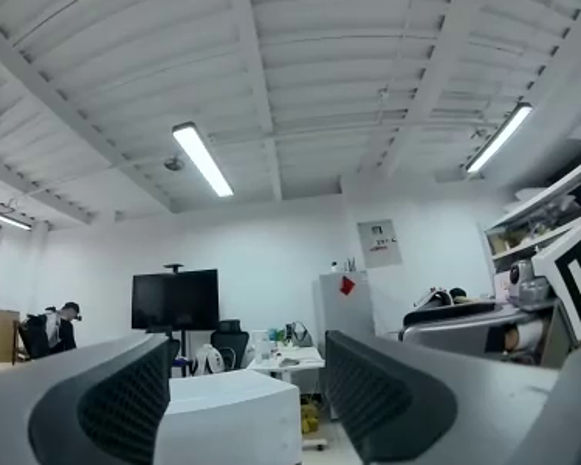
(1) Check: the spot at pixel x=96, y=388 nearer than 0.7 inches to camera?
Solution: No.
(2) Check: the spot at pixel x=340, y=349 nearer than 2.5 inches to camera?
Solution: No.
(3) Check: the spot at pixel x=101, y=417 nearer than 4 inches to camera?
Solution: Yes.
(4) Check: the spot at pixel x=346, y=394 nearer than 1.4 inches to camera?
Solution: No.
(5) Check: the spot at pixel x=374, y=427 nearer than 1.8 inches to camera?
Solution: No.
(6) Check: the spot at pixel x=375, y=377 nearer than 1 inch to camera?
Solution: No.
